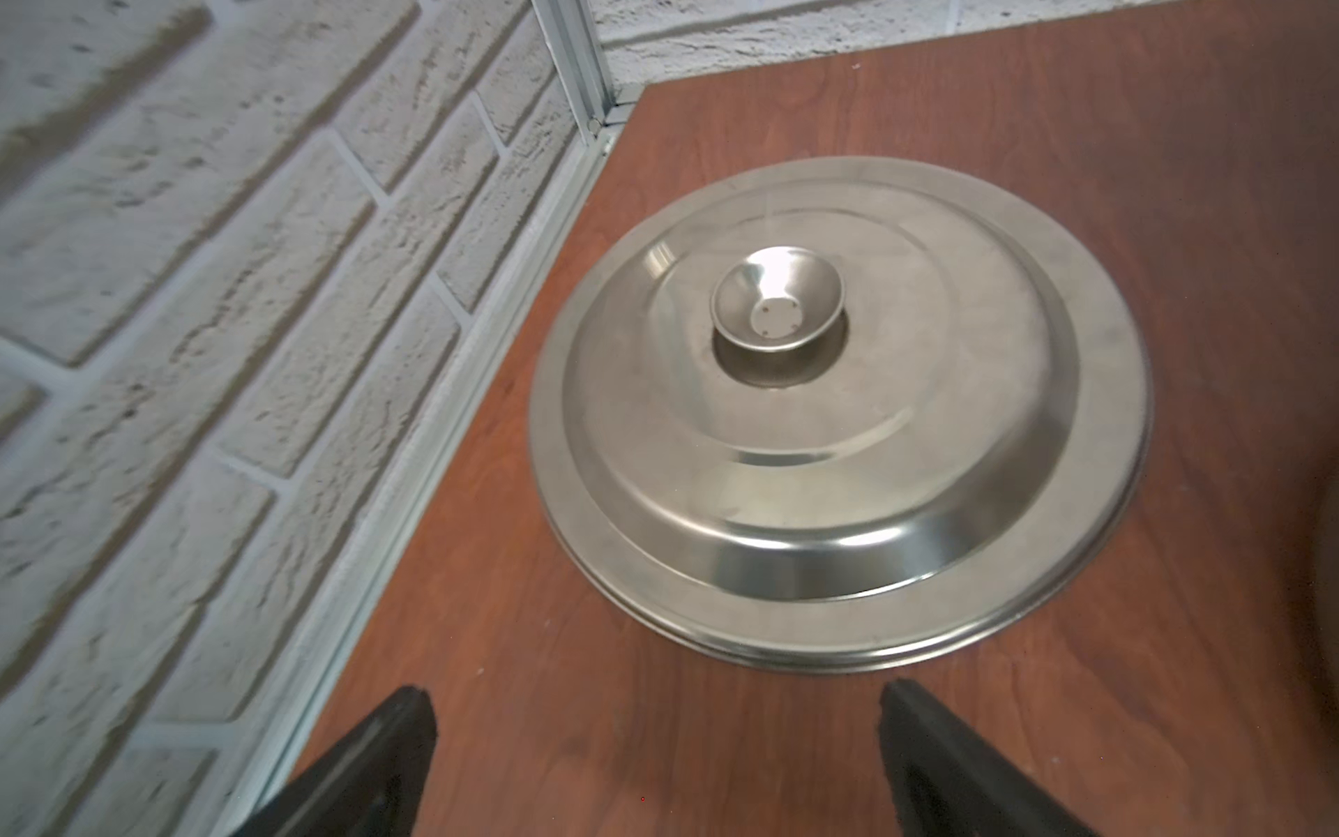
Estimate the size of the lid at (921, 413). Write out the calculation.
Physical size ~ 24.3 cm
Edge pixels: (531, 413), (1148, 413)
Size in pixels = 1148 - 531 = 617 px
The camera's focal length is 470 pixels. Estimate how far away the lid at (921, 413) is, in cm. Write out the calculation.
Distance from the camera = focal length * physical size / size in pixels = 470 * 24.3 / 617 = 18.5 cm
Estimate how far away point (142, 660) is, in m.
0.206
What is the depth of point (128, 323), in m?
0.189
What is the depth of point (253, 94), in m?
0.217
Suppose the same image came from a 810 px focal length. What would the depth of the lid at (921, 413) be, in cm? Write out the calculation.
Distance from the camera = focal length * physical size / size in pixels = 810 * 24.3 / 617 = 31.9 cm
